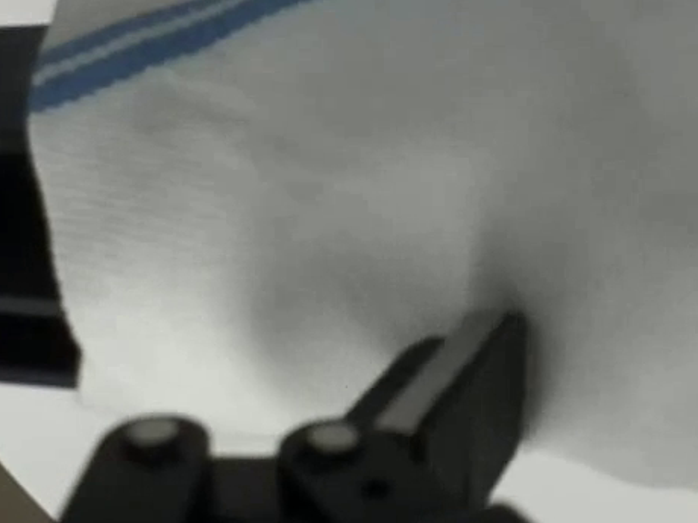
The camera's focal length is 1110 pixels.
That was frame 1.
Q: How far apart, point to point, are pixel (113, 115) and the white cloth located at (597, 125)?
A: 0.068 m
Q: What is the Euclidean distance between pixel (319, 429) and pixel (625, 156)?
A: 0.057 m
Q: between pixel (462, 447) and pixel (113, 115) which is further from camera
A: pixel (113, 115)
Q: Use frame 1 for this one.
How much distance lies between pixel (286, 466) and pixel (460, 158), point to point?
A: 0.054 m
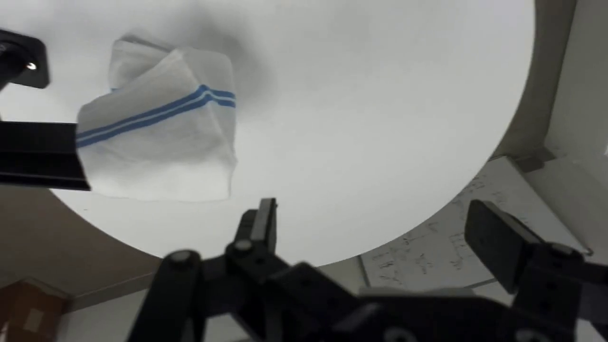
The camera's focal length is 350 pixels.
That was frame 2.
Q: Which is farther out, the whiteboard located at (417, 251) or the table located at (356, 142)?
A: the whiteboard
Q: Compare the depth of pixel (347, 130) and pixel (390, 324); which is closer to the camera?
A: pixel (390, 324)
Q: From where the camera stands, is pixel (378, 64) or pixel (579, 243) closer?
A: pixel (378, 64)
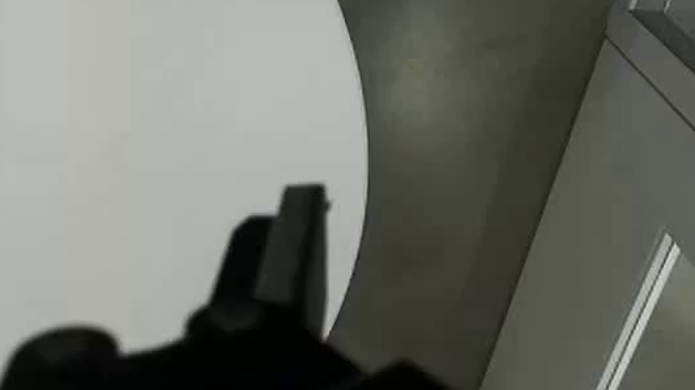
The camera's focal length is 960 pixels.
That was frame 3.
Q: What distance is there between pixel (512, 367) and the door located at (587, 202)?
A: 0.385 m
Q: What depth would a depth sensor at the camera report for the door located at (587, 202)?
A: 1.486 m
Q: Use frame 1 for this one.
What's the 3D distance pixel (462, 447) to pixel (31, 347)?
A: 0.086 m
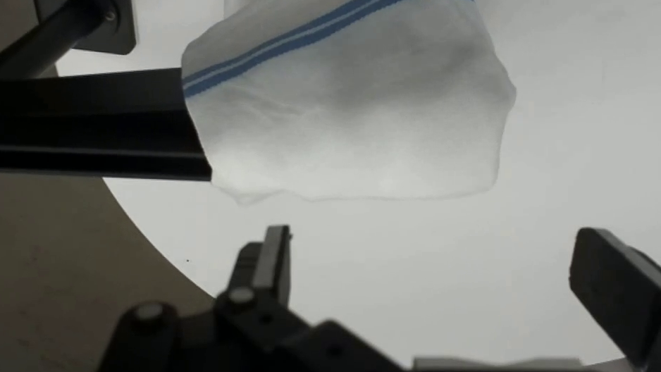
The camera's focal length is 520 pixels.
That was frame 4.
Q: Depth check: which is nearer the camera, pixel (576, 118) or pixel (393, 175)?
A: pixel (393, 175)
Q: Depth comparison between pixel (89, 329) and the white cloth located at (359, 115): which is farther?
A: pixel (89, 329)
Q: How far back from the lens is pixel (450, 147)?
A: 0.233 m
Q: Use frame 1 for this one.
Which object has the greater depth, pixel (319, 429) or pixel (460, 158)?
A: pixel (460, 158)
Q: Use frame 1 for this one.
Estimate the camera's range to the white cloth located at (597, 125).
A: 0.148 m
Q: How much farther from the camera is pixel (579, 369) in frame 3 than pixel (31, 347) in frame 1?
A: 1.345 m
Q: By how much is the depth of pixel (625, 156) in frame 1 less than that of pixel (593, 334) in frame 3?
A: 1.337 m
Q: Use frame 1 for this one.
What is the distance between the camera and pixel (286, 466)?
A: 0.115 m
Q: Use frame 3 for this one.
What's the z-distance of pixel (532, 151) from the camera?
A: 1.550 m
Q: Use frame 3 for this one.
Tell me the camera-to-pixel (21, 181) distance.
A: 0.635 m
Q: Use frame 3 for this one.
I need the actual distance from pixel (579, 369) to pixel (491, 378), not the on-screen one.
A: 0.298 m
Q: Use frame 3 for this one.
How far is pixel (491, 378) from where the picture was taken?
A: 1.800 m
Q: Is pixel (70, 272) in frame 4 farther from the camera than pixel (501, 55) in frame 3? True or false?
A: true
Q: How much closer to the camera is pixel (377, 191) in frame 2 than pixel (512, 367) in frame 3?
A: 0.961 m
